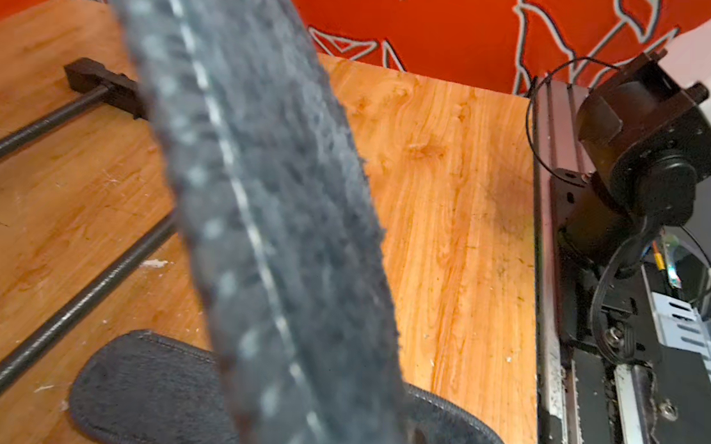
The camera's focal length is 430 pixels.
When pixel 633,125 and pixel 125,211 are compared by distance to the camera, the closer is pixel 633,125.
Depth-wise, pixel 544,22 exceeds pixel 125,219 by 187 mm.
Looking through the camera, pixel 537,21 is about 551 mm away.
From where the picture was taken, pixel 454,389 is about 282 mm away.
